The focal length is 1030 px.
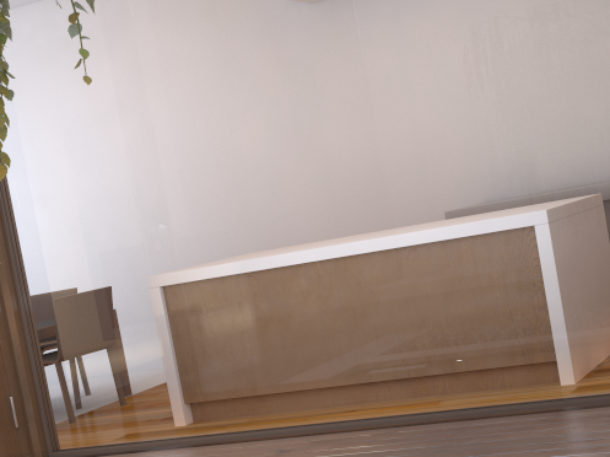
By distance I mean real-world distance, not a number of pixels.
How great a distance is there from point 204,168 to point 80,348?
1.11 m

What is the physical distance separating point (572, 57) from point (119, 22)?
2.10 metres

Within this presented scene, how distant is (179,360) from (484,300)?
4.99ft

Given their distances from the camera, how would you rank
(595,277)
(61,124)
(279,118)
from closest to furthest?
1. (595,277)
2. (279,118)
3. (61,124)

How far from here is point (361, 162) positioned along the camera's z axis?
4.29 metres

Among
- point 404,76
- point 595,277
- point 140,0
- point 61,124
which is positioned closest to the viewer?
point 595,277

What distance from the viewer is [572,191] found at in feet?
12.5

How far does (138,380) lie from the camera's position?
504cm

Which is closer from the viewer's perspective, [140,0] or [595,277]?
[595,277]

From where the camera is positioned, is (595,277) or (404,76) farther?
(404,76)

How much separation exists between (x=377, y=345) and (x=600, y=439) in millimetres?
1229

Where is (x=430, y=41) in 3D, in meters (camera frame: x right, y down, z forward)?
(0.48, -0.74, 4.07)

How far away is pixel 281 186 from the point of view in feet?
14.8

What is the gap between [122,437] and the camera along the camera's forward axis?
16.8ft

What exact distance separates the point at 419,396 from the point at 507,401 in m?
0.39

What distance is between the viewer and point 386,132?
4216 mm

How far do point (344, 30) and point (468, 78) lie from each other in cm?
58

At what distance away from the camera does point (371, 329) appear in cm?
436

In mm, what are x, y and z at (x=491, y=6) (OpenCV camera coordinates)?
(690, -850, 3912)

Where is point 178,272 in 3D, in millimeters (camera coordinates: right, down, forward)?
(-524, 193, 4851)

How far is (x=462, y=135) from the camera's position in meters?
4.04

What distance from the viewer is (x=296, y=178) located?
447cm
